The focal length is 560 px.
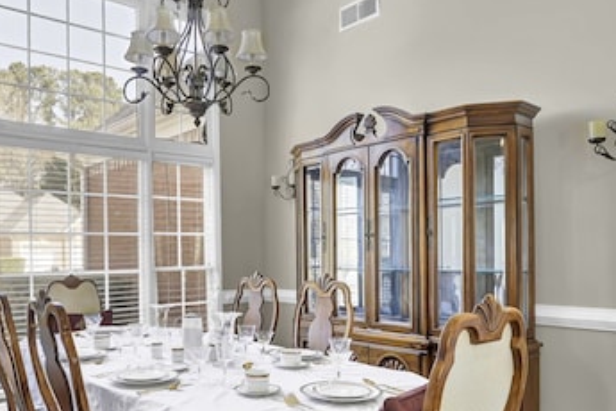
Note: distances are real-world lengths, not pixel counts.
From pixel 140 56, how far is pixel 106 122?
1802 millimetres

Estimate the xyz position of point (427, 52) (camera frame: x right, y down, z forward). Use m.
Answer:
(0.84, -1.08, 4.27)

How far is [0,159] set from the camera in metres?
3.82

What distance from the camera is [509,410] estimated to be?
176 centimetres

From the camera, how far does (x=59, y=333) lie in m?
1.71

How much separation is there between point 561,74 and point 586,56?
0.50ft

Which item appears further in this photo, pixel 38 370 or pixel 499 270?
pixel 499 270

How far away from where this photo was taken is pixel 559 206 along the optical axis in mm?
3539

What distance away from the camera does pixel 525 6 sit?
379cm

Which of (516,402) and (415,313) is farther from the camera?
(415,313)

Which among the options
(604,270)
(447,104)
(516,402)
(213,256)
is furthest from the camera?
(213,256)

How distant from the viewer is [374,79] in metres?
4.61

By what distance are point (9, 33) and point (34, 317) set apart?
2.79 meters

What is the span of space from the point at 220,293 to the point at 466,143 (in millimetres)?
2517

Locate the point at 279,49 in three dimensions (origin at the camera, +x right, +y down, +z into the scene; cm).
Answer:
(-30, -146, 546)

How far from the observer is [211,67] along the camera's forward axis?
300cm

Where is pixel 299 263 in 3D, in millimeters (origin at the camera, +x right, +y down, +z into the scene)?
(-86, 472, 4469)

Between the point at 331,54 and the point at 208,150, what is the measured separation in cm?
135

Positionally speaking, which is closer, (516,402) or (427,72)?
(516,402)

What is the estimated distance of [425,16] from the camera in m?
4.29

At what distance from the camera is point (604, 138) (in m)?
3.30

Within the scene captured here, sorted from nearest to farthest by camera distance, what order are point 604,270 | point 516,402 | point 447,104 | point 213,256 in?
point 516,402, point 604,270, point 447,104, point 213,256

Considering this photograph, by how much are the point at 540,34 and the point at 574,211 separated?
1.11m
